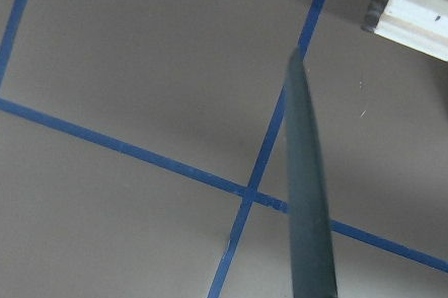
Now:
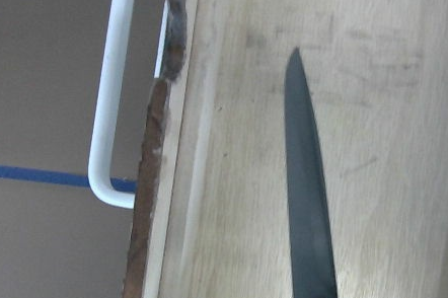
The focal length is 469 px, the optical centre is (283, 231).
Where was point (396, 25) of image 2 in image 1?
out of view
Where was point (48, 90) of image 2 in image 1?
out of view
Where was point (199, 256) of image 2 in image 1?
out of view
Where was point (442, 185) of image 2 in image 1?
out of view
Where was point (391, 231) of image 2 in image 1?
out of view
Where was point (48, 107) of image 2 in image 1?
out of view
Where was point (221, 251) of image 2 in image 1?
out of view
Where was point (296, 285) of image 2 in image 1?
moved
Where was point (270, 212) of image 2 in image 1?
out of view
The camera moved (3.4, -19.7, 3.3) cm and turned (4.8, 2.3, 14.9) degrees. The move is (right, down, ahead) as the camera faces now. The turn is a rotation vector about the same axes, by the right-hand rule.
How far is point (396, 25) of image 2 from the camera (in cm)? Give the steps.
Same point in image 1: out of view, so can't triangulate
Depth by eye ~ 29.3 cm
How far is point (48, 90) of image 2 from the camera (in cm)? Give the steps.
Same point in image 1: out of view, so can't triangulate
Depth by eye ~ 38.4 cm
